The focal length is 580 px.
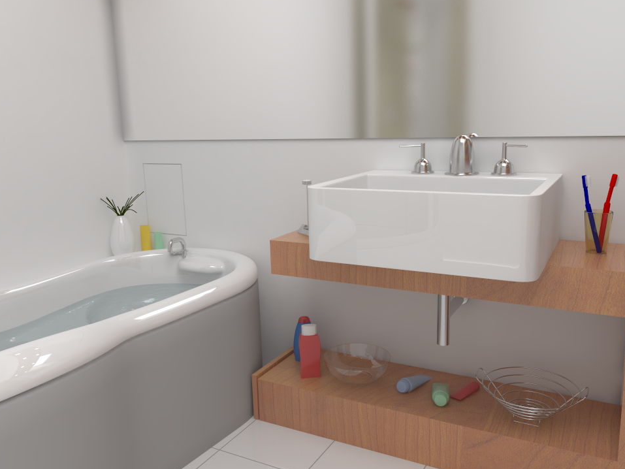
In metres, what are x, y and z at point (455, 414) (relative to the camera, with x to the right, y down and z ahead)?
(0.46, 0.58, 1.88)

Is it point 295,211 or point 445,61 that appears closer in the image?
point 445,61

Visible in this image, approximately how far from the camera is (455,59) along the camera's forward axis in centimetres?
195

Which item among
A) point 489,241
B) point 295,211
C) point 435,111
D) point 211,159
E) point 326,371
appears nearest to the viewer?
point 489,241

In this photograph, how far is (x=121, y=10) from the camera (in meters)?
2.60

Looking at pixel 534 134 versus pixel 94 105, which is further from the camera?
pixel 94 105

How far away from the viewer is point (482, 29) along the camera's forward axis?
189 centimetres

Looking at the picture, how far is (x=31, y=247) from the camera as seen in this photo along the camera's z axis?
2.36m

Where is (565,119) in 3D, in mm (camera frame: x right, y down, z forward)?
(795, -362, 1827)

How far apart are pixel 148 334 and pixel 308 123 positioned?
1017 mm

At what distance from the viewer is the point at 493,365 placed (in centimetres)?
210

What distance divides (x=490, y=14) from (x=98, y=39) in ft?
5.56

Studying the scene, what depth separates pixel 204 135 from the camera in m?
2.51

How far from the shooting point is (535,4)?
181 centimetres

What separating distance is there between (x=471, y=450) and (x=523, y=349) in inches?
16.7

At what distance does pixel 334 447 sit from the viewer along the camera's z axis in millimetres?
2016

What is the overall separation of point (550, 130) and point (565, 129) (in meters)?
0.04

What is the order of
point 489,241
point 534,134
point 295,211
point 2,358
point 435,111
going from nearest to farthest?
point 2,358 → point 489,241 → point 534,134 → point 435,111 → point 295,211

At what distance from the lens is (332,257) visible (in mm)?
1702

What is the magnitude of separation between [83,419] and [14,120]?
1387 mm

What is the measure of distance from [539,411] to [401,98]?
44.0 inches

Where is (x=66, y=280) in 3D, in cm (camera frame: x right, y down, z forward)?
(-95, 18, 223)

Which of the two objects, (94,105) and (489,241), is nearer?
(489,241)
